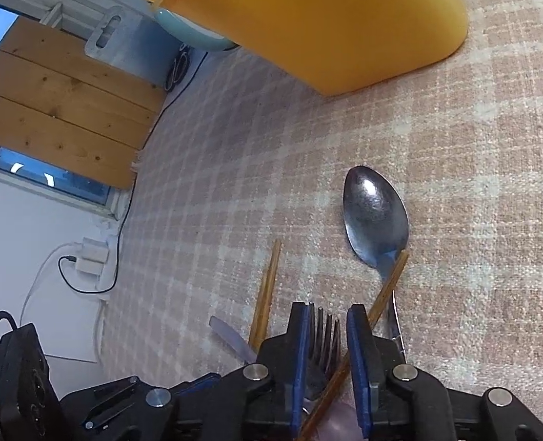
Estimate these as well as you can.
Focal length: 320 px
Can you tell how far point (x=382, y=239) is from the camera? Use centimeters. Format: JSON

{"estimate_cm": 14.0}

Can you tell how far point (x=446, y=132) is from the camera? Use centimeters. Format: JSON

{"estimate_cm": 13.4}

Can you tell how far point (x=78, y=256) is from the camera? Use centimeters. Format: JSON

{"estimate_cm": 50.9}

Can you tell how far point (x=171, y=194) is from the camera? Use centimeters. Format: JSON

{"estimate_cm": 39.5}

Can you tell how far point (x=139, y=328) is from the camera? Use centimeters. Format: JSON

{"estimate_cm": 38.0}

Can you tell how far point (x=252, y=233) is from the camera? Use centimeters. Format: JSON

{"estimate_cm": 23.3}

